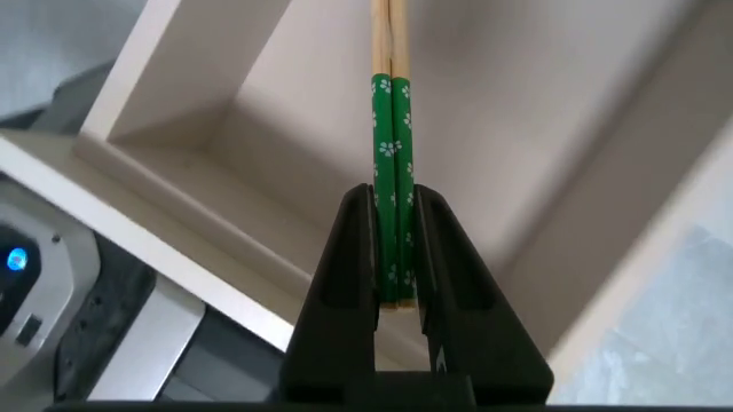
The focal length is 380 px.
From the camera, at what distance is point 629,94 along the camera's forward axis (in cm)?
35.6

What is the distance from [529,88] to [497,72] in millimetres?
36

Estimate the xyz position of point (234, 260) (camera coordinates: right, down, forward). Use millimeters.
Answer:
(-88, 38, 253)

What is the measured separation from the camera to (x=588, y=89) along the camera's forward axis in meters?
0.365

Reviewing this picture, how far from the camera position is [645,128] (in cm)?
30.5

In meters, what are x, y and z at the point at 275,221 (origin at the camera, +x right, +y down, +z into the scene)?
(-0.078, 0.015, 0.328)

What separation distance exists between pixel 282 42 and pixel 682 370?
39.25 inches

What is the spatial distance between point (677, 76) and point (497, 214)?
0.185 metres

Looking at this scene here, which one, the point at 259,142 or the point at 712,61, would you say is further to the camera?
the point at 259,142

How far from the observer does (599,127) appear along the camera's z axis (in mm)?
368

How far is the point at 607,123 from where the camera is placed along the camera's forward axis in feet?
1.193

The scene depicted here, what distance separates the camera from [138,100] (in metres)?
0.251

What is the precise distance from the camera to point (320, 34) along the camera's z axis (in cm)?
37.1

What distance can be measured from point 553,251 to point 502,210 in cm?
7.4

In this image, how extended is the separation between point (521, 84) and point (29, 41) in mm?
930

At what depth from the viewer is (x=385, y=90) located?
0.567ft

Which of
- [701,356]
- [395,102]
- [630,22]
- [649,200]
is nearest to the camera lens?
[395,102]

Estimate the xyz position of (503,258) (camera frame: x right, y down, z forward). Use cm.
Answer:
(14.2, 5.6, 38.6)

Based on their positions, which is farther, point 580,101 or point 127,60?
point 580,101

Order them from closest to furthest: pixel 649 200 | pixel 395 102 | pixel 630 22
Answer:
pixel 395 102 < pixel 649 200 < pixel 630 22

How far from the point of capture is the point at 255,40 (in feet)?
1.148

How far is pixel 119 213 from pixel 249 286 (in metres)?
0.087

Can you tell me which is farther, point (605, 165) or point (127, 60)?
point (605, 165)
